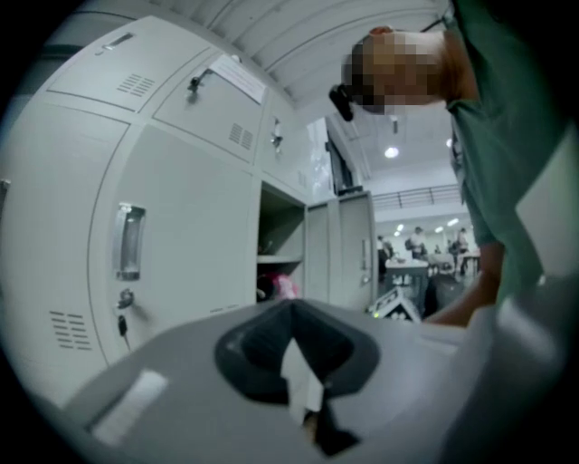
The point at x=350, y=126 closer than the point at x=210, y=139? No
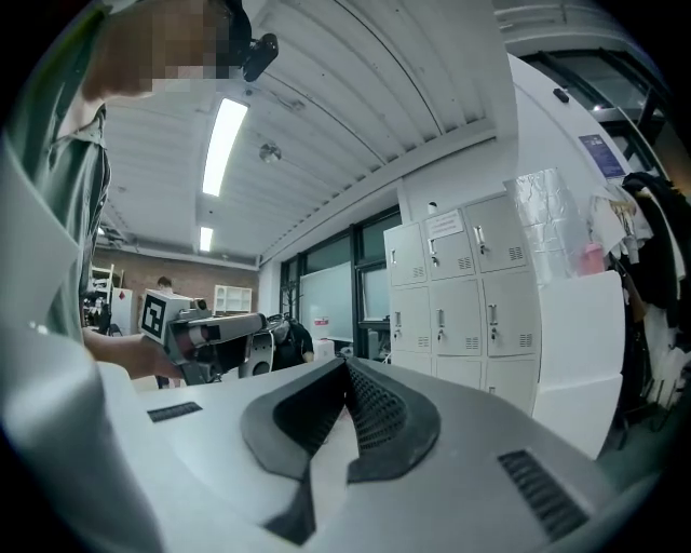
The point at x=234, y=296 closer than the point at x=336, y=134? No
